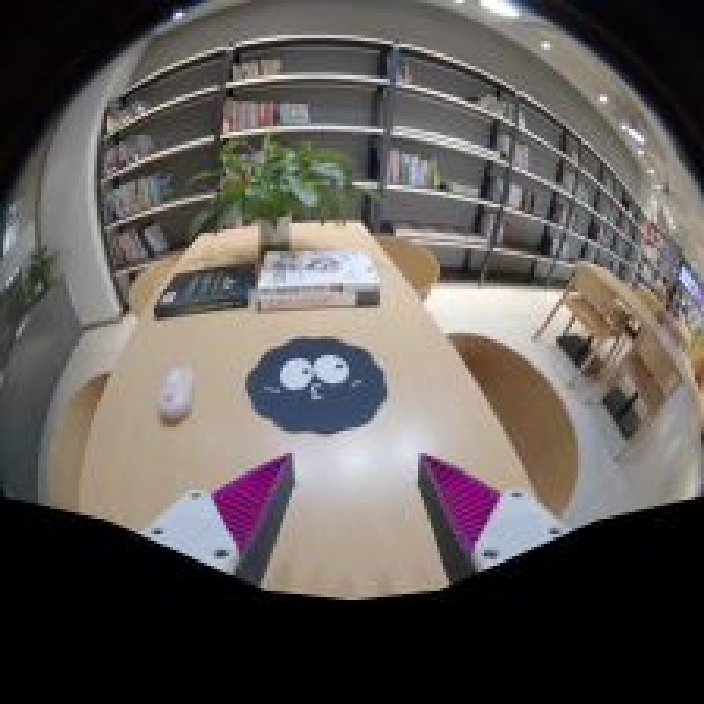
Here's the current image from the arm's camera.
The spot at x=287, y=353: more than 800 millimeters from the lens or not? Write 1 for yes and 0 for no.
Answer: 0
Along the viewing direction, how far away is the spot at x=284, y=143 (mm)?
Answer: 1523 millimeters
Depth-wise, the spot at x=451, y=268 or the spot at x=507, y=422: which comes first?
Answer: the spot at x=507, y=422
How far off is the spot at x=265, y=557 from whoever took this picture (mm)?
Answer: 81 millimeters
